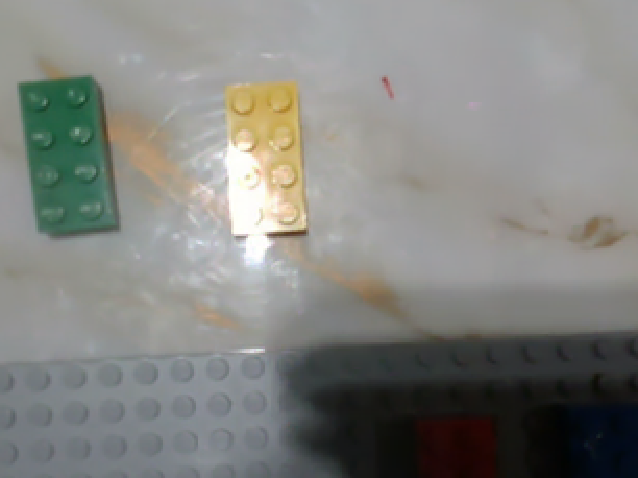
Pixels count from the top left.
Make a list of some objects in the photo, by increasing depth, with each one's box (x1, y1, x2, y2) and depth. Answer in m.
1. green lego brick: [19, 77, 119, 234], 0.204 m
2. yellow lego brick: [225, 81, 309, 236], 0.206 m

